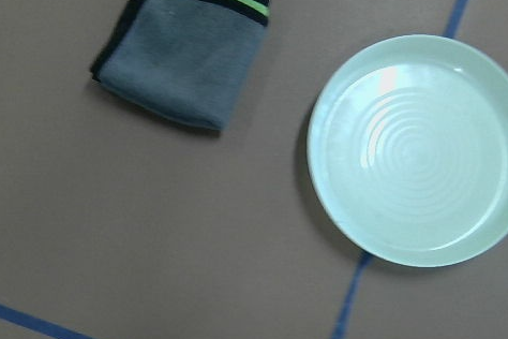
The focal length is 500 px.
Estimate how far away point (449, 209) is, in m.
0.399
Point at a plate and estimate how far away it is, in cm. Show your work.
Position in the image: (423, 149)
Endpoints: (423, 35), (423, 266)
Span in pixels = 266 − 35 = 231 px
Physical span ≈ 18.7 cm
Depth = focal length × physical span / span in pixels = 500 × 18.7 / 231 = 40.5 cm
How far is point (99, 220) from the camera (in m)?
0.384
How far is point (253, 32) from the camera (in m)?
0.384
